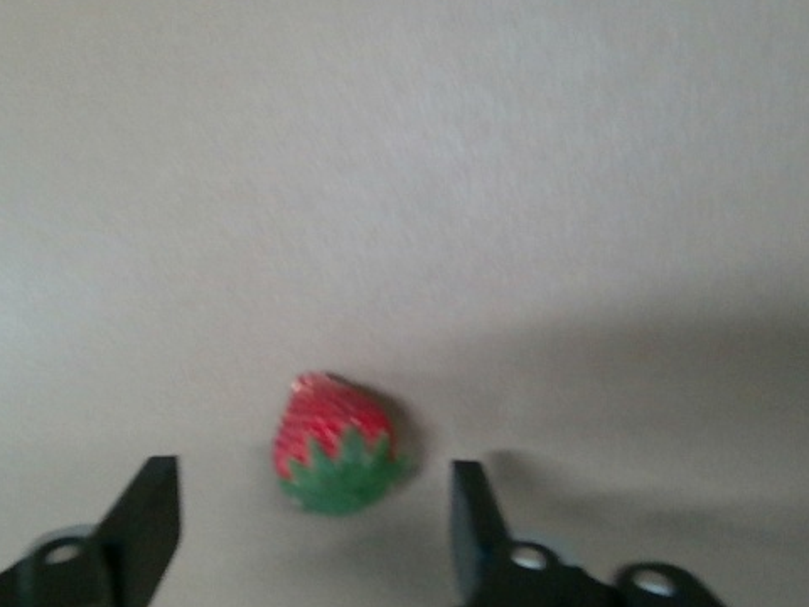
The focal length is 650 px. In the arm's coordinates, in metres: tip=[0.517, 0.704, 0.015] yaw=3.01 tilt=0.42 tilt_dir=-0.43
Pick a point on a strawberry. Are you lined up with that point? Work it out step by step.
Strawberry: at (336, 459)
Where the gripper would land: (335, 475)
Gap right in the image ≈ 0.001 m
Gap up in the image ≈ 0.005 m
Image right, in the arm's axes = (cos(yaw), sin(yaw)) = (cos(3.01), sin(3.01)) = (-0.991, 0.131)
Image up, in the arm's axes = (-sin(yaw), cos(yaw)) = (-0.131, -0.991)
Move = gap right × image right + gap up × image up = 0.001 × (-0.991, 0.131) + 0.005 × (-0.131, -0.991) = (-0.002, -0.005) m
Goal = tip + move = (0.517, 0.704) + (-0.002, -0.005) = (0.515, 0.699) m
Distance to move = √((-0.002)² + (-0.005)²) = 0.005 m
Lined up (within 0.02 m)? 0.005 < 0.02, so yes
